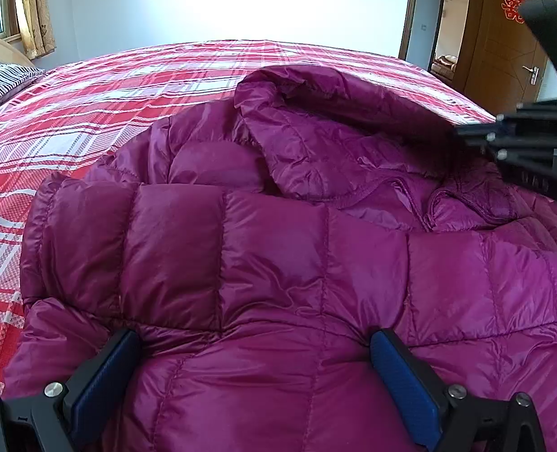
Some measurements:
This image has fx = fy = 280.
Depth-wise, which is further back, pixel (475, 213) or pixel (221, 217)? Pixel (475, 213)
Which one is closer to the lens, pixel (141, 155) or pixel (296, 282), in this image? Pixel (296, 282)
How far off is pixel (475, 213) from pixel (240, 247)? 16.7 centimetres
